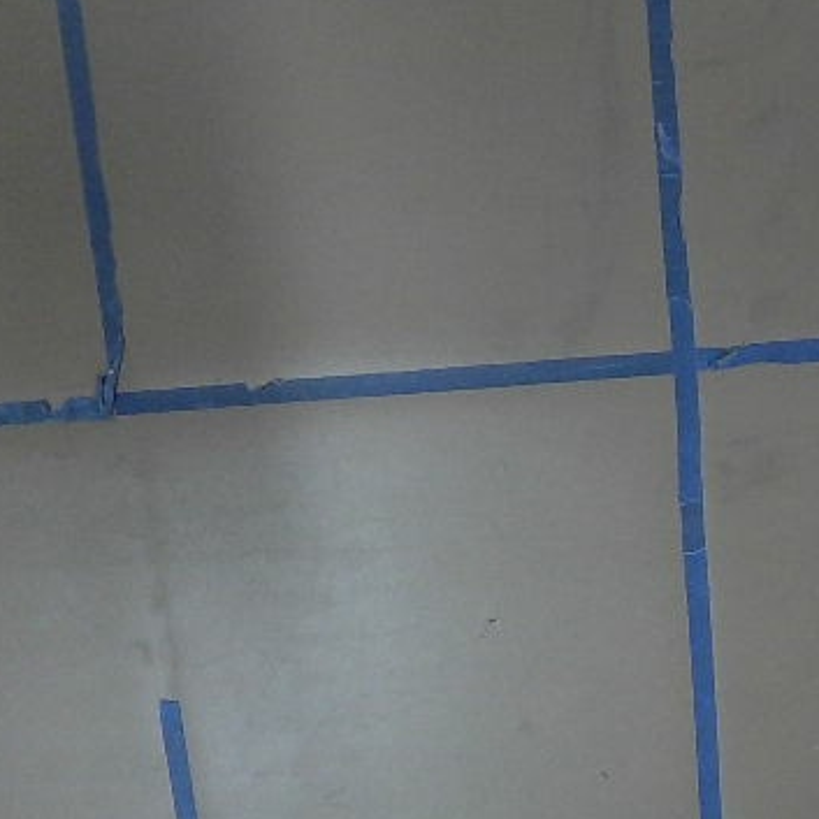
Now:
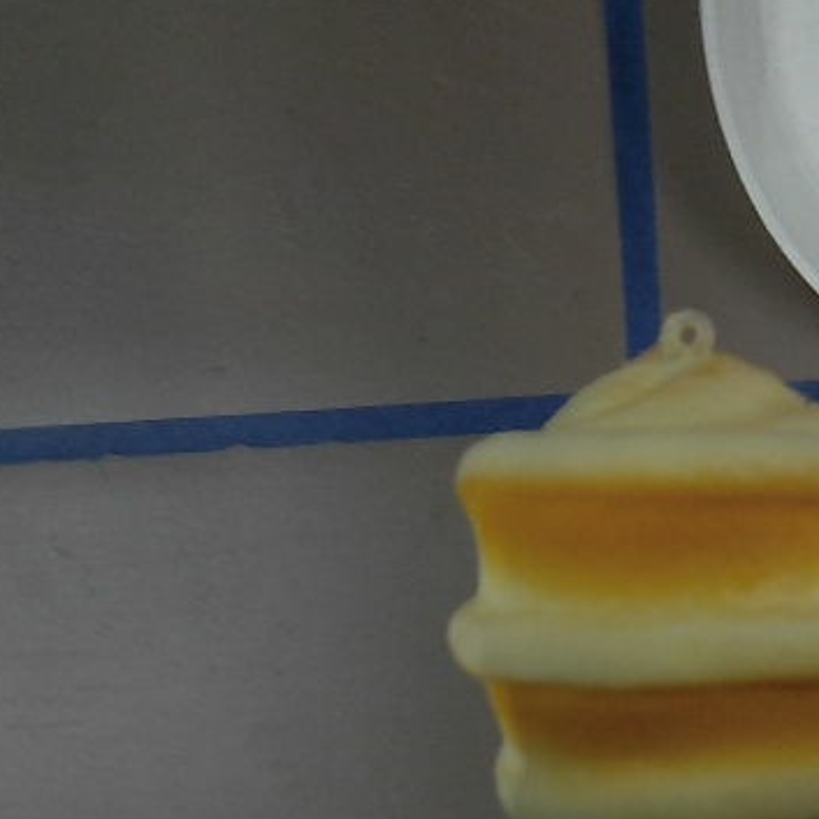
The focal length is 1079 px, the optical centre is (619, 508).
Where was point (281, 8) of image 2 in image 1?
out of view
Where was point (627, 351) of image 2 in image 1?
out of view
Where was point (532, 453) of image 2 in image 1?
out of view
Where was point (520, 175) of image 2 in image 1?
out of view
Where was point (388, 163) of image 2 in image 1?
out of view
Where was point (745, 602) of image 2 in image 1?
out of view
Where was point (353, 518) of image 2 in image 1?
out of view
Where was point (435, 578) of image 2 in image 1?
out of view
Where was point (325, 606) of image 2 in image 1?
out of view
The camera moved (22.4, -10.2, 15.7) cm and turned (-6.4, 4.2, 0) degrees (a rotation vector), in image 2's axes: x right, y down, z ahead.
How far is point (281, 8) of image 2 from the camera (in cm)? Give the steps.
Same point in image 1: out of view, so can't triangulate
Depth by eye ≈ 27.0 cm
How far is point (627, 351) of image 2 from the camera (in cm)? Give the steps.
Same point in image 1: out of view, so can't triangulate
Depth by eye ≈ 30.0 cm
